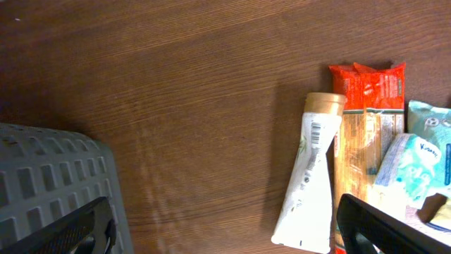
Find the left/right offset of the white tube relative to the tips of the gripper. Answer in millimetres.
Answer: Right 103 millimeters
Given the wrist camera frame, should the end effector be moved up or down to point directly at the white tube?
Answer: Down
Ignoring left-right and up-down, how far ahead of the fingers along the tool axis is the grey slotted basket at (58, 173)? Answer in millimetres.
Answer: 114 millimeters
what's the side-to-side gap from the fingers to the grey slotted basket
Answer in millimetres.
Answer: Left 169 millimeters
